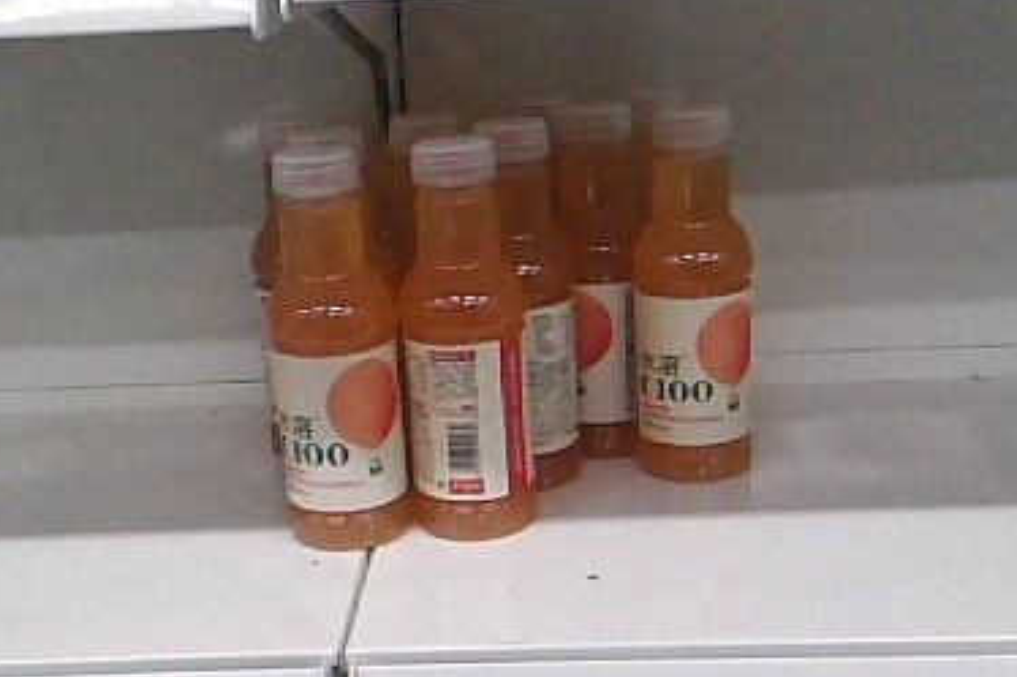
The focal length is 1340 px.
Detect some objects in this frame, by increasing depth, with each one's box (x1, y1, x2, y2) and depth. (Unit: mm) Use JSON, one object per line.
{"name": "orange juice bottle", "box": [400, 136, 538, 541], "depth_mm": 638}
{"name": "orange juice bottle", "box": [269, 144, 413, 549], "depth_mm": 643}
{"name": "orange juice bottle", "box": [370, 111, 460, 275], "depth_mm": 661}
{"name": "orange juice bottle", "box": [476, 117, 582, 489], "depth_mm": 685}
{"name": "orange juice bottle", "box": [634, 106, 753, 481], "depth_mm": 689}
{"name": "orange juice bottle", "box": [555, 101, 639, 459], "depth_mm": 727}

